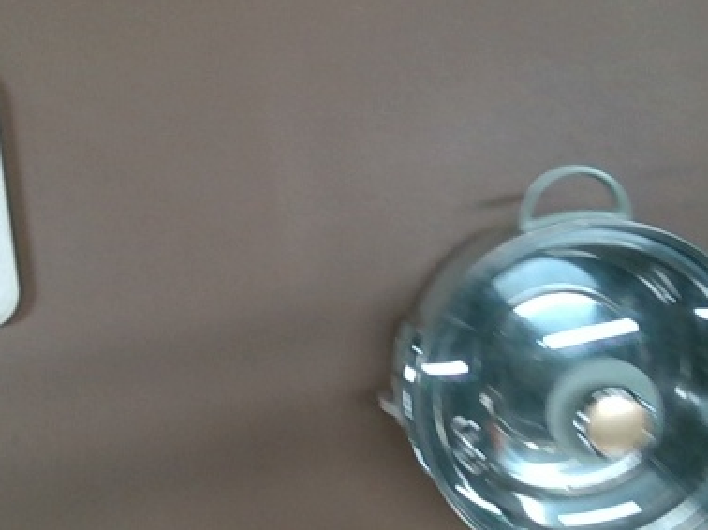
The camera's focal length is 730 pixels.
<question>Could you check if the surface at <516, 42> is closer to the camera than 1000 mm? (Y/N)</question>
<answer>Y</answer>
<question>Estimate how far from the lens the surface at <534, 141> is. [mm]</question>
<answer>About 599 mm.</answer>
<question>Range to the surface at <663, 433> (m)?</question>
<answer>It's roughly 0.543 m from the lens.</answer>
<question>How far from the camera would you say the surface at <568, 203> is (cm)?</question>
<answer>Roughly 59.9 cm from the viewpoint.</answer>
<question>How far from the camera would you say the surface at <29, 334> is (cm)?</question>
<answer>It's 63.7 cm away.</answer>
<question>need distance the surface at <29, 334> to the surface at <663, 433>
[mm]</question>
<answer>I get 536 mm.</answer>
